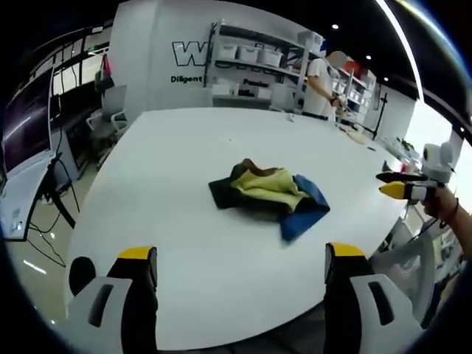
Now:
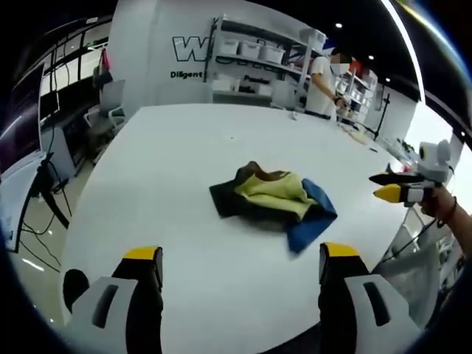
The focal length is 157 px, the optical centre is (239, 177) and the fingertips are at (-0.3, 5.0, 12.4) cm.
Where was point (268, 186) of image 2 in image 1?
[262, 181]
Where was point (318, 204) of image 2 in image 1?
[310, 197]
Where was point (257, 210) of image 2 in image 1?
[253, 202]
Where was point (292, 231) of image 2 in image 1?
[284, 221]
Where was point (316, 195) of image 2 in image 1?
[308, 189]
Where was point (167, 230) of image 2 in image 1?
[166, 225]
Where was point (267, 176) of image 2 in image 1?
[261, 172]
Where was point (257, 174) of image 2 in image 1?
[251, 170]
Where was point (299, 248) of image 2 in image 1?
[291, 237]
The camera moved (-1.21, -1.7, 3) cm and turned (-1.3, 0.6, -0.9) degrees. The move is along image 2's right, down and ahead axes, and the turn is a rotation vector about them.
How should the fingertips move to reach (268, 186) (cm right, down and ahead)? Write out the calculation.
In image 1: (262, 181)
Lens distortion: small
With the camera's turn undone = (262, 181) rotated by (1.3, -0.6, 0.9) degrees = (260, 178)
Parallax in x = 260 − 268 = -8 px, too small to triangulate
Depth ≈ 30.7 cm
Right of the camera ≈ 5.7 cm
Down from the camera ≈ 2.0 cm
From the fingertips = (right, down, depth) − fingertips = (5.7, 2.0, 30.7) − (-0.3, 5.0, 12.4) = (6.0, -3.0, 18.3) cm
Between the fingers? no
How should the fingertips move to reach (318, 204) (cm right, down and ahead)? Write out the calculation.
In image 1: (310, 197)
Lens distortion: too large to triangulate
Depth ≈ 29.7 cm
Right of the camera ≈ 16.8 cm
Down from the camera ≈ 5.8 cm
From the fingertips = (right, down, depth) − fingertips = (16.8, 5.8, 29.7) − (-0.3, 5.0, 12.4) = (17.1, 0.8, 17.3) cm
Between the fingers? no
